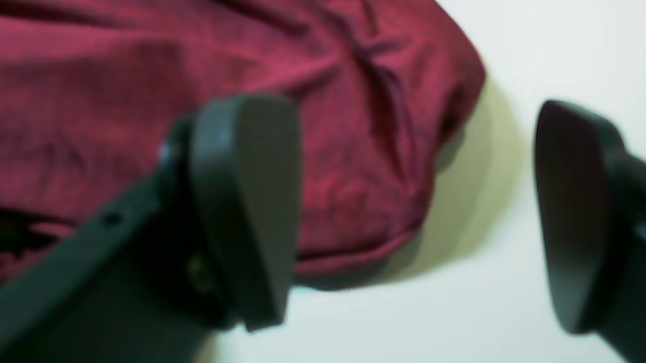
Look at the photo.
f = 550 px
Which sits closer to the camera, pixel (x=71, y=65) or pixel (x=367, y=220), in this frame?
[1] pixel (x=367, y=220) [2] pixel (x=71, y=65)
1
Estimate the real-world distance between pixel (x=62, y=284) and pixel (x=139, y=23).
[1] 0.404 metres [2] 0.269 metres [3] 0.179 metres [4] 0.119 metres
3
How far off is pixel (x=390, y=177) from whoever took this picture?
[1] 0.403 metres [2] 0.185 metres [3] 0.085 metres
2
Of pixel (x=62, y=284) and pixel (x=353, y=43), which one is farther from the camera?
[1] pixel (x=353, y=43) [2] pixel (x=62, y=284)
1
Pixel (x=515, y=108) vs pixel (x=139, y=23): is the first one nearer the camera?
[1] Yes [2] No
1
